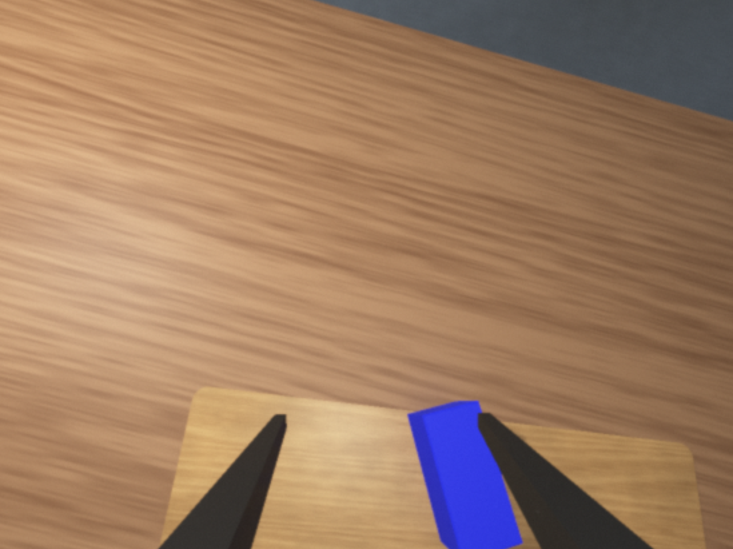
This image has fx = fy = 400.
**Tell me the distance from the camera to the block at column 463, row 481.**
29.0 centimeters.

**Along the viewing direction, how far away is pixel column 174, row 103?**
40.8 centimeters.

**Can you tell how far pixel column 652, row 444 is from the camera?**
37.2 centimeters.

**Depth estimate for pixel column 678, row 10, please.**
161.8 centimeters.

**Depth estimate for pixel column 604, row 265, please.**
42.5 centimeters.

